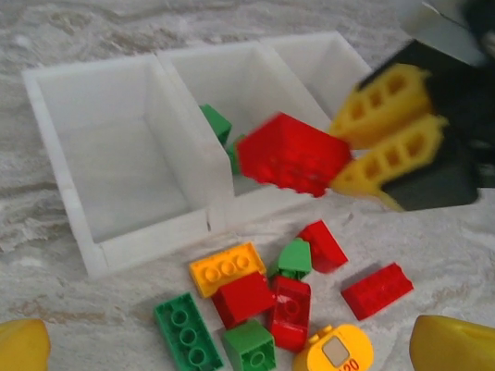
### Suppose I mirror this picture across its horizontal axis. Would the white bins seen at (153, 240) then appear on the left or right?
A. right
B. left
B

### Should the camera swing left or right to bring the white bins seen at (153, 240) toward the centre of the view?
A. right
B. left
B

